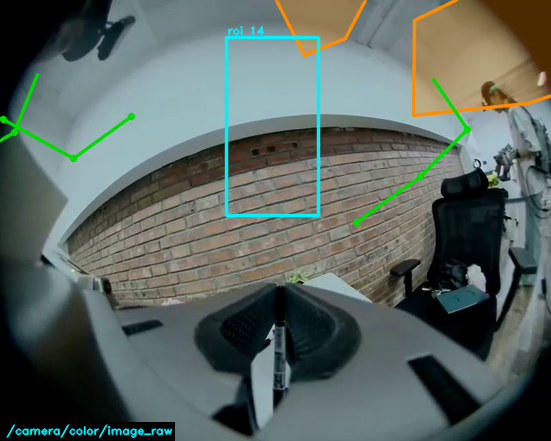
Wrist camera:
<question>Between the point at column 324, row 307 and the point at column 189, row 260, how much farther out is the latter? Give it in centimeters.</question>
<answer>43.6 cm.</answer>
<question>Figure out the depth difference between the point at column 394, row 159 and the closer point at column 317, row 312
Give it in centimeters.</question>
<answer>58.7 cm.</answer>
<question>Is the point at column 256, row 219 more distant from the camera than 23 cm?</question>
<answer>Yes.</answer>
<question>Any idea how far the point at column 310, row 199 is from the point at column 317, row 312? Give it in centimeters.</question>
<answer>53.9 cm.</answer>
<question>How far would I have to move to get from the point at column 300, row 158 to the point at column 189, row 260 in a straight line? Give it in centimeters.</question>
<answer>69.9 cm.</answer>
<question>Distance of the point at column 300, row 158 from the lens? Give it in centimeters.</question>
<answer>58.0 cm.</answer>
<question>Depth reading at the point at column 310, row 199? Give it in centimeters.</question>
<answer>57.3 cm.</answer>
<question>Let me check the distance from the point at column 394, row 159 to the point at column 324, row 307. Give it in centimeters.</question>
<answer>104.1 cm.</answer>
